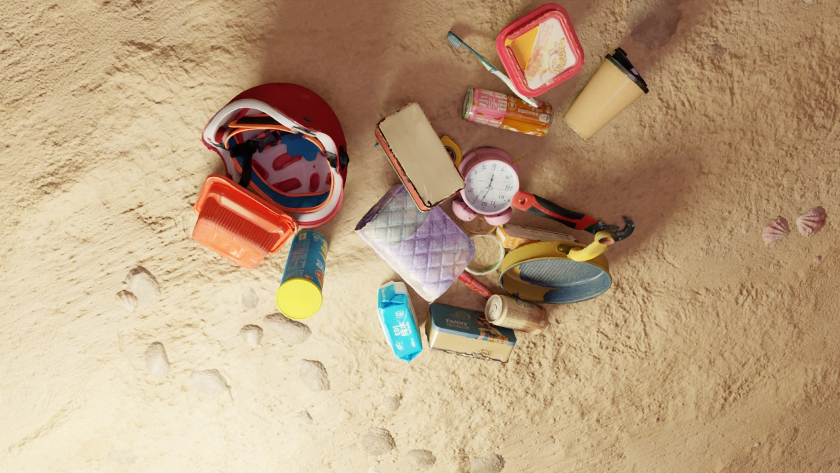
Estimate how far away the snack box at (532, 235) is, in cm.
110.6
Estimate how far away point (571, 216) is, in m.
1.088
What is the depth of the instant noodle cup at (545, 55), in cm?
95.2
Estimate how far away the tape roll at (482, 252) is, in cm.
114.0
